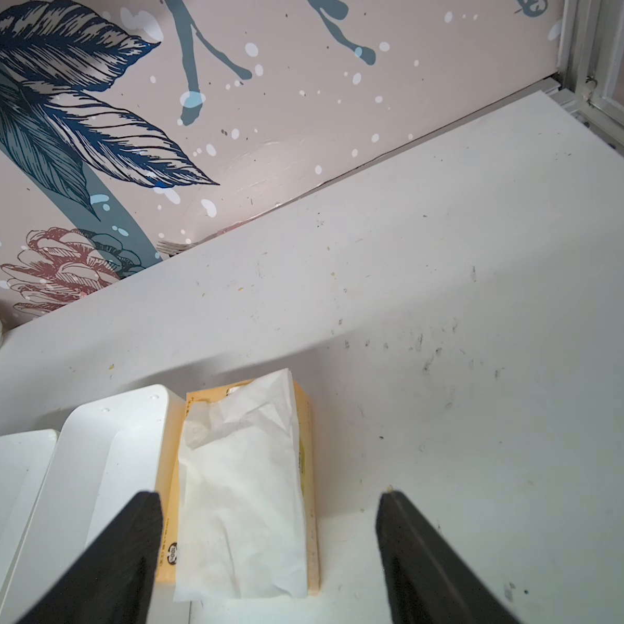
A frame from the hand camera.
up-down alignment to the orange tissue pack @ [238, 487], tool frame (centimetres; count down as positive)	10.5
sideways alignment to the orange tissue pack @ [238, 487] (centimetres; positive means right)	-1.8
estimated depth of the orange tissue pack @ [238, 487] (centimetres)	22.1
